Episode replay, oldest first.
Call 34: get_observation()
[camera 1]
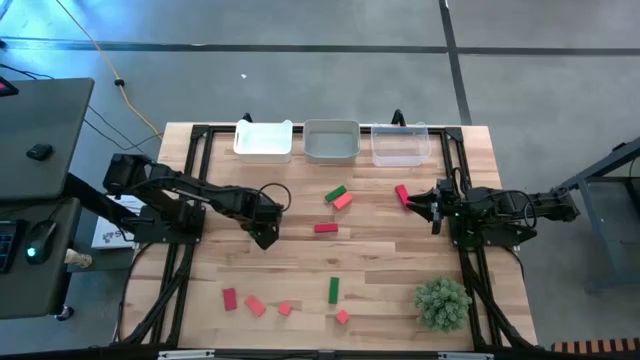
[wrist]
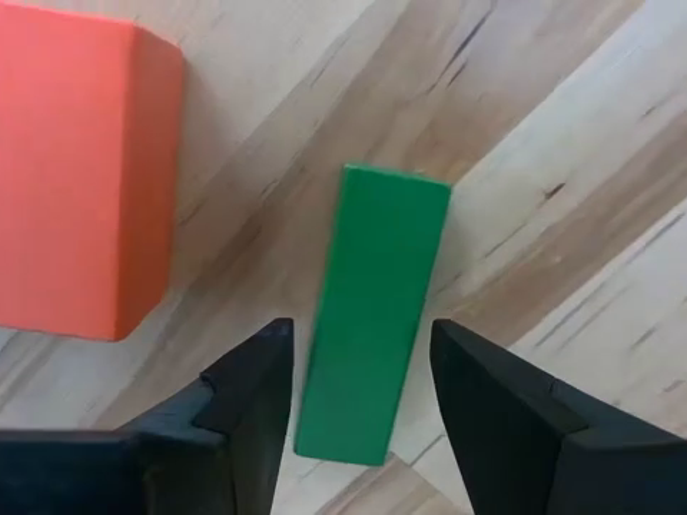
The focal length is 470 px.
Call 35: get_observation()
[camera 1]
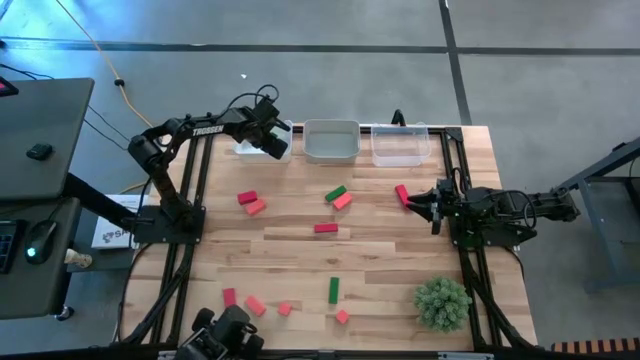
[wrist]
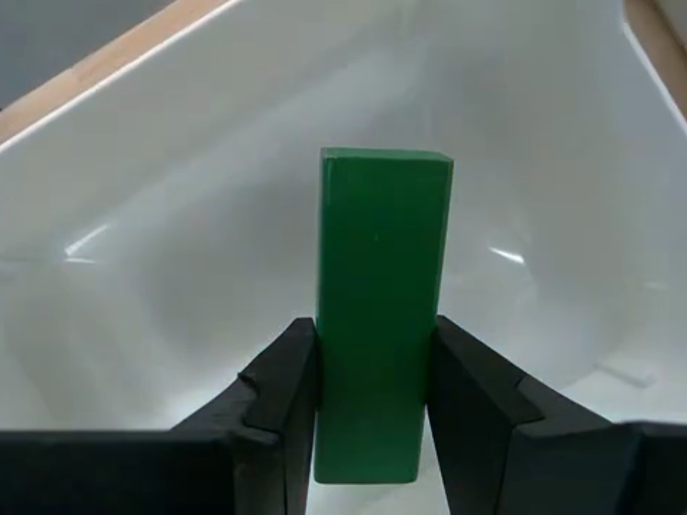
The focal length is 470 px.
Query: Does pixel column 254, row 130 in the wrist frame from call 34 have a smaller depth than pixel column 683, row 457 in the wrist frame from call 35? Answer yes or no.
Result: No
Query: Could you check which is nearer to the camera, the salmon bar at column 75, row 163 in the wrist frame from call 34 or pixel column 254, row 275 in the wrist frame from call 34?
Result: The salmon bar at column 75, row 163 in the wrist frame from call 34
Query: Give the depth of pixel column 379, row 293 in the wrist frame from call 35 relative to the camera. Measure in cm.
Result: Approx. 9.1 cm
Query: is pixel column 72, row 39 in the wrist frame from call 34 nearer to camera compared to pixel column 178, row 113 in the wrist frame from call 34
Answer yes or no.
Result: Yes
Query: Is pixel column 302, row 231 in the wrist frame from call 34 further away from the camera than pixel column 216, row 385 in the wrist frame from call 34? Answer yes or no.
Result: Yes
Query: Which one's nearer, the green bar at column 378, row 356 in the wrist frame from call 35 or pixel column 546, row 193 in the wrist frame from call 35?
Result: The green bar at column 378, row 356 in the wrist frame from call 35
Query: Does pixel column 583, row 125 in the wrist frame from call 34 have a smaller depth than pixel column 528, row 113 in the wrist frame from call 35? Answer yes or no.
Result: Yes
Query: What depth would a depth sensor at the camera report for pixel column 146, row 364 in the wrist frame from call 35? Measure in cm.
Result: Approx. 14.5 cm
